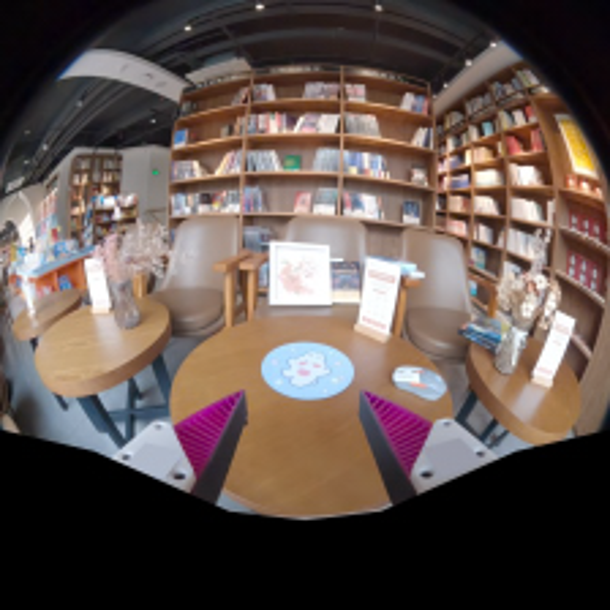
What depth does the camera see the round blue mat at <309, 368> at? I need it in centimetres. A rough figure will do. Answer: Close to 51 cm.
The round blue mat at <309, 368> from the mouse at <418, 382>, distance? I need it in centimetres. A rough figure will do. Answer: roughly 24 cm
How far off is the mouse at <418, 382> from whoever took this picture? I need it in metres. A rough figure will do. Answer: It's roughly 0.43 m from the lens.
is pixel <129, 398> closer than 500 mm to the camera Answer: No
